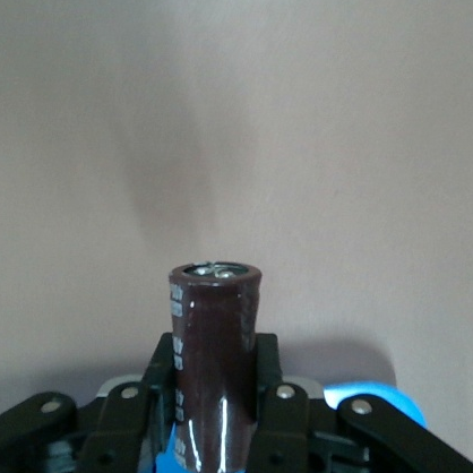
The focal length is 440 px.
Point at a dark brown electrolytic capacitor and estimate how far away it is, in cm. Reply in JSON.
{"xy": [215, 294], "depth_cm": 12.7}
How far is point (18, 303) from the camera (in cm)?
24.9
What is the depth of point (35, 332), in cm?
25.2
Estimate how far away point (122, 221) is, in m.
0.245
